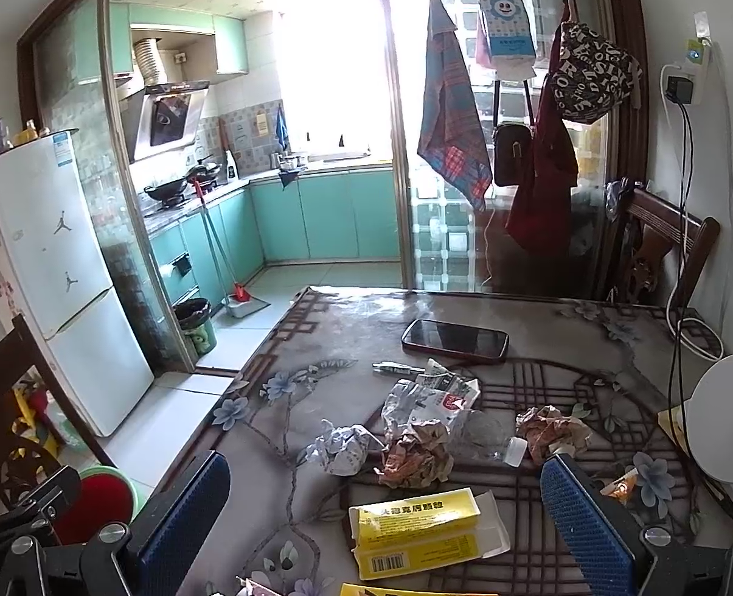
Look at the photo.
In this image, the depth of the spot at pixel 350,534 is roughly 323 millimeters.
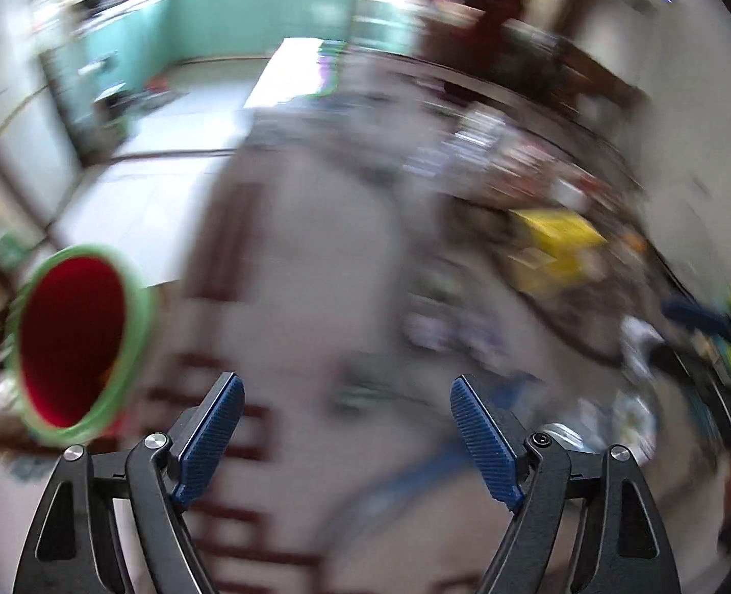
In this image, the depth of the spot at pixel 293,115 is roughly 329 millimeters.
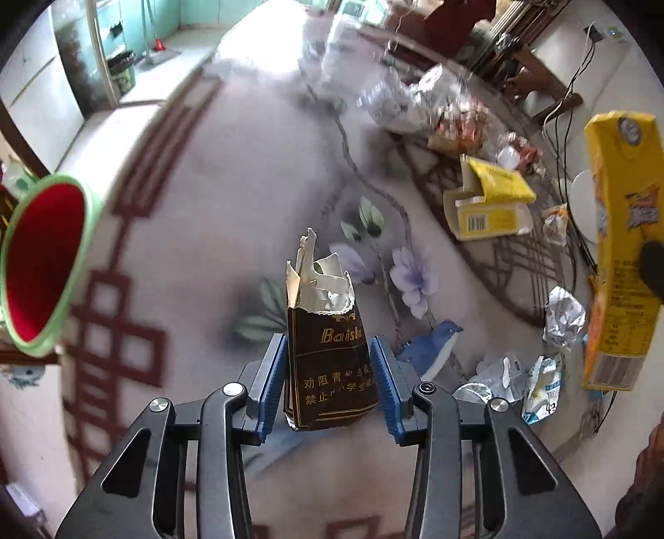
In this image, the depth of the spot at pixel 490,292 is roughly 204 millimeters.
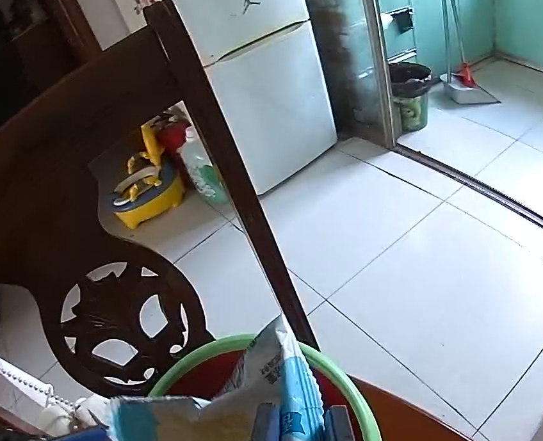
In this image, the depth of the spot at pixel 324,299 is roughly 1177 millimeters.
